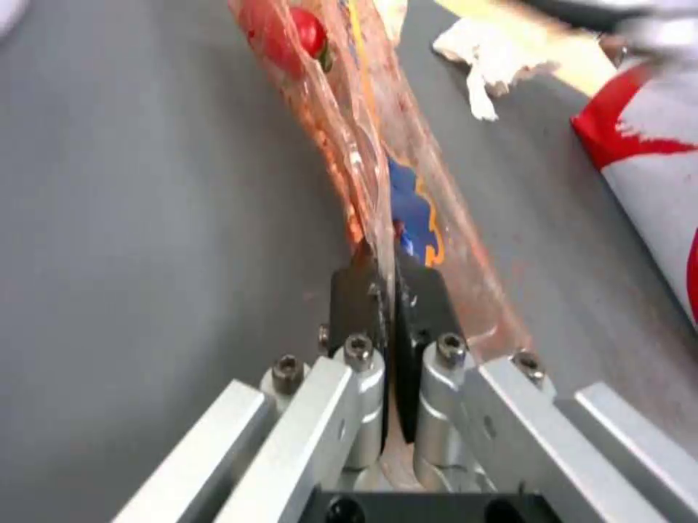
- Of the point at (251, 86) and the point at (105, 213), which is a longer way from the camera? Use a full sentence.
- Between the point at (251, 86) and the point at (105, 213), the object deeper in the scene is the point at (251, 86).
- I need the depth offset of the point at (462, 132) relative to the point at (302, 203), please. Use a full sentence.
- The point at (462, 132) is more remote from the camera than the point at (302, 203) by 3.7 in.
- Please report the distance between the lens and the point at (47, 249). Use a full sentence.
- The camera is separated from the point at (47, 249) by 4.5 in.
- More than 10 in between the camera and the point at (525, 262)? (yes/no)
- no
- How much distance separates the camera from the point at (526, 317)? Use a full sentence.
- In camera coordinates, the point at (526, 317) has a depth of 7.7 in.
